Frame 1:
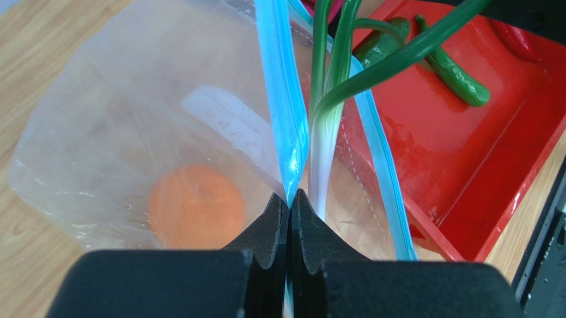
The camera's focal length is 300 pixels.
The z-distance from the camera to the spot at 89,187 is 12.0 inches.
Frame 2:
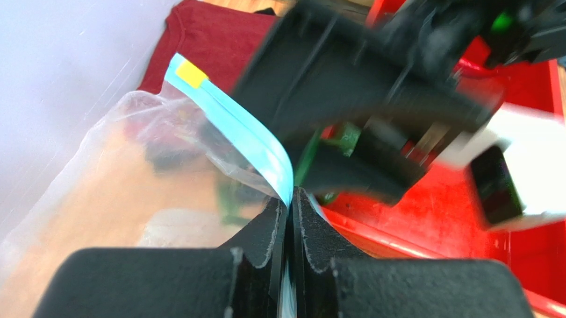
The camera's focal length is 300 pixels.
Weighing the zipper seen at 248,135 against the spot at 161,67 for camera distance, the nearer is the zipper seen at 248,135.
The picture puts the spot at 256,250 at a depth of 3.0 inches.
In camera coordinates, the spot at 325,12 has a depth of 5.5 inches.
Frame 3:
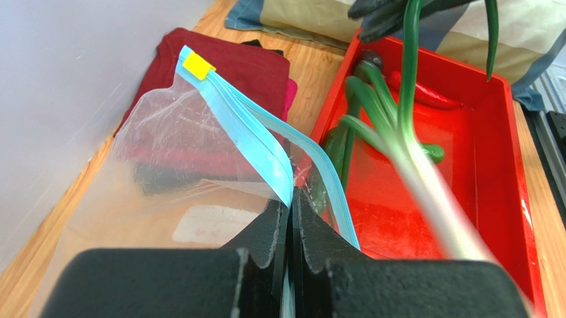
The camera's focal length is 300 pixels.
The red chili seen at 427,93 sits 22.1 inches from the camera.
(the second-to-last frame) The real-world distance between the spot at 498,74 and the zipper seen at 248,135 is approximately 22.9 inches.
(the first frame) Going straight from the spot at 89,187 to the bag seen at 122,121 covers 2.9 inches.
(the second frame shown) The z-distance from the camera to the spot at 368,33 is 5.3 inches.
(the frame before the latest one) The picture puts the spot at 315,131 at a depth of 5.5 inches.
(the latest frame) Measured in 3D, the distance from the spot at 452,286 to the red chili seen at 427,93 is 23.9 inches.
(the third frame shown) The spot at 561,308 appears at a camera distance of 15.1 inches.
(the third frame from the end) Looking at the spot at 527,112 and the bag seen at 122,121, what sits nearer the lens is the bag seen at 122,121.
